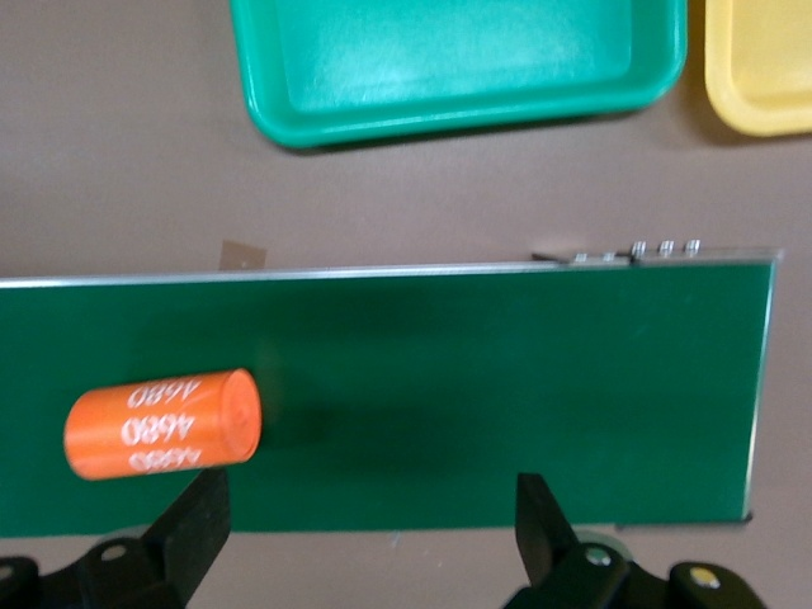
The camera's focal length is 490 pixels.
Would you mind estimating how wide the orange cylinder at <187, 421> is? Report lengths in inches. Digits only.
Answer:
1.7
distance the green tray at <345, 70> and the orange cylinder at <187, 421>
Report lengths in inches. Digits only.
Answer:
8.7
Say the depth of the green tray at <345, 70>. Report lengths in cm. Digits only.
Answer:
29.9
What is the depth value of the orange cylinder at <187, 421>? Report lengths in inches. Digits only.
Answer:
8.9
